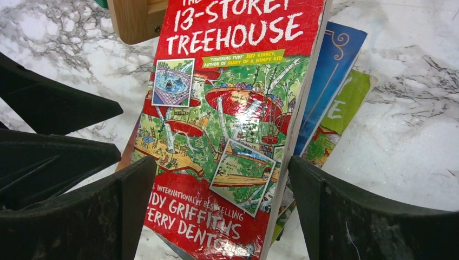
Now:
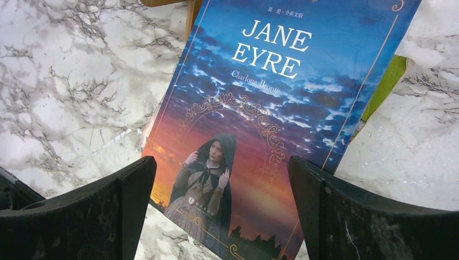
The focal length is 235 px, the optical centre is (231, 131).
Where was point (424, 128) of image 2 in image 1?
[396, 132]
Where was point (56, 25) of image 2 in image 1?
[39, 58]
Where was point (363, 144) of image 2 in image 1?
[344, 151]
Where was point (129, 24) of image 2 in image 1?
[112, 52]
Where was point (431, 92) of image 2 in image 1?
[398, 98]
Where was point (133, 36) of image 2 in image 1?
[117, 64]
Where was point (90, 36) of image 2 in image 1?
[75, 66]
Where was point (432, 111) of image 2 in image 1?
[401, 116]
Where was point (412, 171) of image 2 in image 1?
[389, 172]
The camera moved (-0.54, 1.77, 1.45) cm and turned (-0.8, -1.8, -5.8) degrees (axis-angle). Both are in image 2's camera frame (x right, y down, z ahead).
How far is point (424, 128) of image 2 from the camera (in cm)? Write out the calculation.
Same point in image 1: (396, 132)
Lens distortion: small
Corrected for the turn = (396, 132) rotated by (0.8, 1.8, 5.8) degrees = (406, 146)
Disparity in x = 406 − 424 = -18 px
Pixels from centre = 406 − 231 = 175 px
Depth = (focal length × move right − pixels from centre × move ahead) ÷ disparity = (235 × (-0.54) − 175 × 1.45) ÷ (-18) = (-126.9 − 253.75) ÷ (-18) = -380.65 ÷ (-18) = 21.1 cm
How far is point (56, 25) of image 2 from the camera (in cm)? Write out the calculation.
Same point in image 1: (39, 58)
Lens distortion: small
Corrected for the turn = (39, 58) rotated by (0.8, 1.8, 5.8) degrees = (58, 38)
Disparity in y = 38 − 25 = 13 px
Pixels from centre = 38 − 131 = -93 px
Depth = (focal length × move down − pixels from centre × move ahead) ÷ disparity = (235 × 1.77 − (-93) × 1.45) ÷ 13 = (415.95 − (-134.85)) ÷ 13 = 550.8 ÷ 13 = 42.4 cm
